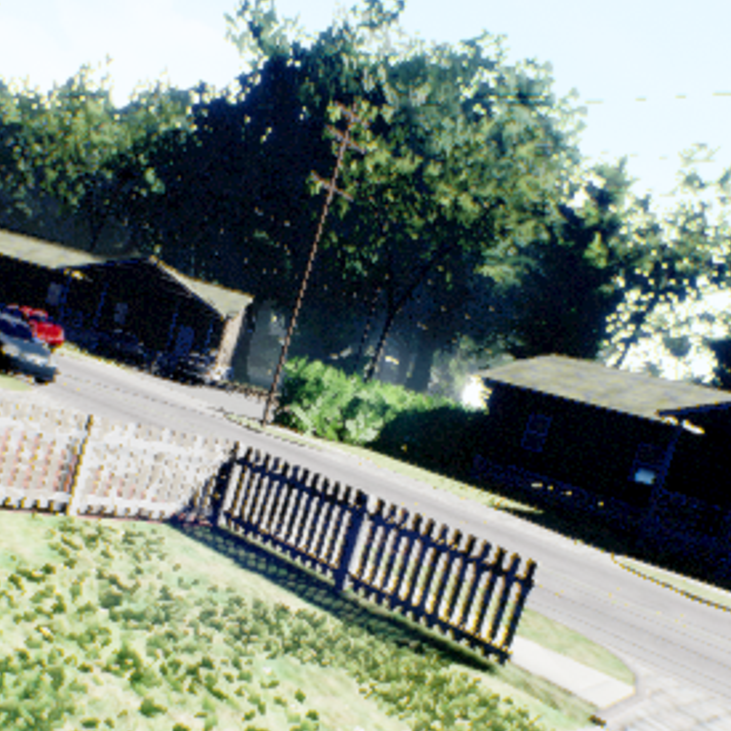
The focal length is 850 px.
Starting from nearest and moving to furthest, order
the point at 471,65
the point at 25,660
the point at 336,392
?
the point at 25,660 → the point at 336,392 → the point at 471,65

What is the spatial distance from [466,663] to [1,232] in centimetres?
6402

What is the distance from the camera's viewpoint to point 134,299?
201ft

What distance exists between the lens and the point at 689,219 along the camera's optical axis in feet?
184

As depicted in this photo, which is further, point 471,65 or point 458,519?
point 471,65

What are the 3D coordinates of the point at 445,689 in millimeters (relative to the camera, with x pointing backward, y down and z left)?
(-7859, 3124, -748)

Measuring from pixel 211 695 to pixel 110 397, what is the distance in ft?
71.1

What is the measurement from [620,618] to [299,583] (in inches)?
271

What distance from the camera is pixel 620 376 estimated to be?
40.0m

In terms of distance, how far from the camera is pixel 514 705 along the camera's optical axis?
7.97m

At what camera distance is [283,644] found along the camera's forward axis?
24.9 ft

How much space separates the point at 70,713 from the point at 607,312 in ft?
181

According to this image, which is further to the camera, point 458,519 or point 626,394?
point 626,394

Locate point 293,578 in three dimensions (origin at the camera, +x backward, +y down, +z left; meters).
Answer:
(-10.51, 2.75, 0.93)

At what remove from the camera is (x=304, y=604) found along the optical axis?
9.43 meters

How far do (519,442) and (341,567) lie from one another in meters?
28.4

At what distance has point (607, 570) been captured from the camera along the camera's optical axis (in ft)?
66.5

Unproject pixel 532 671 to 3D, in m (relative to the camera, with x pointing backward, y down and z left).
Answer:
(-9.18, 3.41, -1.83)

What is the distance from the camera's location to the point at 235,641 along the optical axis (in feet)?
24.2

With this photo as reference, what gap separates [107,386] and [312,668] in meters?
24.4

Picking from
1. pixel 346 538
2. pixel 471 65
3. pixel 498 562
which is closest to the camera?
pixel 498 562

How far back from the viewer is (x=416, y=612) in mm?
9763

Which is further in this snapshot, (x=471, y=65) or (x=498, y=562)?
(x=471, y=65)
